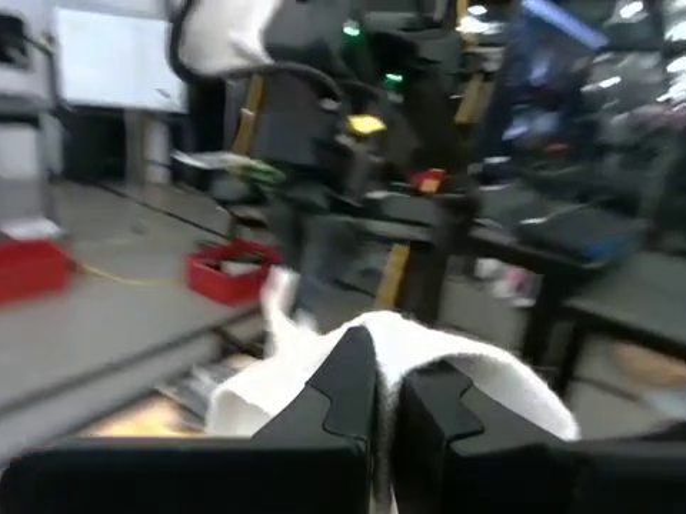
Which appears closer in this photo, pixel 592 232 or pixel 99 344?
pixel 592 232

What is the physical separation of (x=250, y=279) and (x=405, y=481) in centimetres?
293.0

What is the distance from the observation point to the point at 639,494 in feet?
0.115

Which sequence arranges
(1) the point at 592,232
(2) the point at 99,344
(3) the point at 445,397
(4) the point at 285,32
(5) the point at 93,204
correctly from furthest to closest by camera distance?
(5) the point at 93,204 > (2) the point at 99,344 > (1) the point at 592,232 > (4) the point at 285,32 > (3) the point at 445,397

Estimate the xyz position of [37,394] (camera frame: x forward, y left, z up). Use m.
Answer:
(1.829, 1.259, -0.569)

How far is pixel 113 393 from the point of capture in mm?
1916

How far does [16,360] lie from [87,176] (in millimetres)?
3282

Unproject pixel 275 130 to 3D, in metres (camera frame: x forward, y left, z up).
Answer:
(0.336, 0.050, 0.092)

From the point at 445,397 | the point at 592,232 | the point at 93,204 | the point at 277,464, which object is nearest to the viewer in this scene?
the point at 277,464

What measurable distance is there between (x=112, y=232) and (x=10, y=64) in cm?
139.3

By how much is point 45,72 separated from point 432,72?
3.389 metres

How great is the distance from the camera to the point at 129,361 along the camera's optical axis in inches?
84.38

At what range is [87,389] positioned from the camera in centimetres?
191.9

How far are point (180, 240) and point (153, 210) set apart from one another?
36.15 inches

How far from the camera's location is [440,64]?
420 mm

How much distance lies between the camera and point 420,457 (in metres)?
0.069

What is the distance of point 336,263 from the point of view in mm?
350

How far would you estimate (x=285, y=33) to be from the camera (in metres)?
0.331

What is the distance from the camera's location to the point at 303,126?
1.088ft

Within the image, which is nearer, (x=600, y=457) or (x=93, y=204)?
(x=600, y=457)

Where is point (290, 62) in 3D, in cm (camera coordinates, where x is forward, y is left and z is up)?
(33.0, 3.8, 14.0)

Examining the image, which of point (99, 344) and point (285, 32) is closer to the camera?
point (285, 32)

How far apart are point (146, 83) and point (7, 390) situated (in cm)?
348.4
